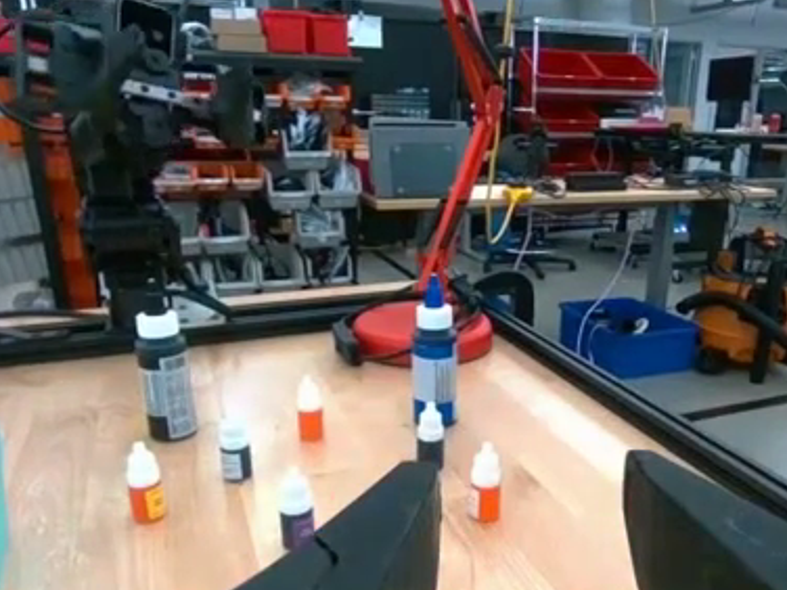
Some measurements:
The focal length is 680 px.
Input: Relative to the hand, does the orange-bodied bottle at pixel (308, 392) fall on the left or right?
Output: left
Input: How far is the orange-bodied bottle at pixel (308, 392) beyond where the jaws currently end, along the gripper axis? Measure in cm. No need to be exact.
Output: 37
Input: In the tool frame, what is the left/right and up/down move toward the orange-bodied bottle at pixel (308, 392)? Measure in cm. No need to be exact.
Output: left: 13, then down: 15
